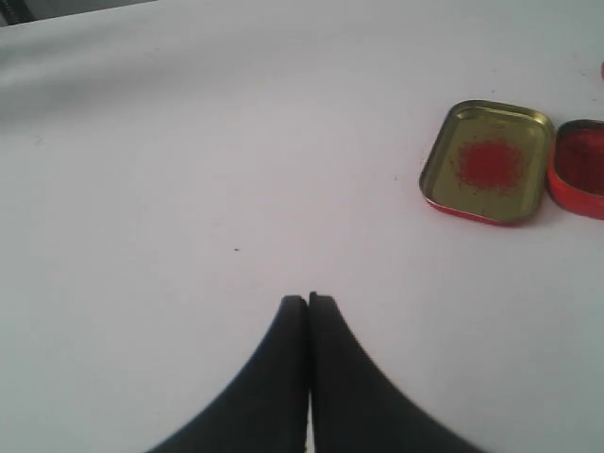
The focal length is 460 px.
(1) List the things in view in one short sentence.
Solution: A white surface, a gold-coloured tray-like lid with a red patch, part of a red container and a dark gripper are in view.
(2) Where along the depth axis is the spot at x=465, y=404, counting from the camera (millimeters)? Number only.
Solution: 266
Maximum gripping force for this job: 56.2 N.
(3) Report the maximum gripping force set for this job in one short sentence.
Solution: The maximum gripping force is 56.2 N.
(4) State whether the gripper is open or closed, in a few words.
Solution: It looks closed.
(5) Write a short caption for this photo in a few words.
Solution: Dark gripper over a mostly bare white table
